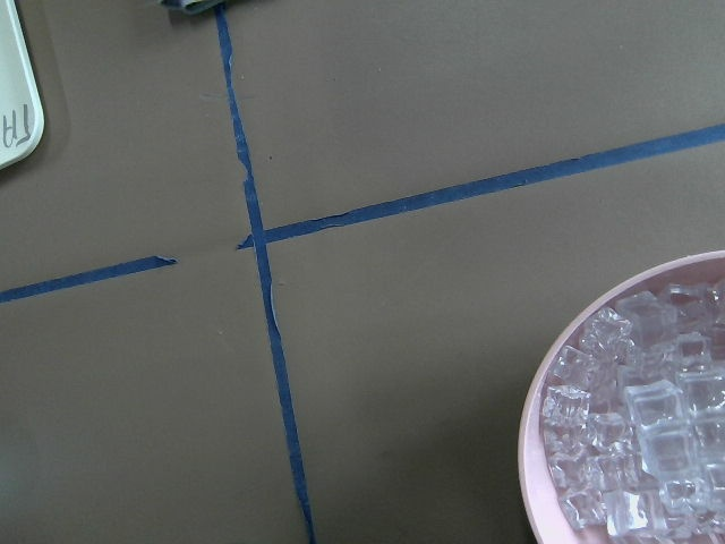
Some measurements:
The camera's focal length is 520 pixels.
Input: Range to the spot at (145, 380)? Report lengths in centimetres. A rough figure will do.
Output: 43 centimetres
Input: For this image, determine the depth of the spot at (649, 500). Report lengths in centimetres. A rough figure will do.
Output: 28 centimetres
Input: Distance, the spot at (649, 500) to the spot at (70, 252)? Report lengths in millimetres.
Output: 459 millimetres
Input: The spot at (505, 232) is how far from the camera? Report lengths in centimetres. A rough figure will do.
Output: 35 centimetres
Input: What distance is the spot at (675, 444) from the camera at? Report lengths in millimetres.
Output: 279 millimetres
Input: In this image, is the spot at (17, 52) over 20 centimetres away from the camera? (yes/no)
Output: yes
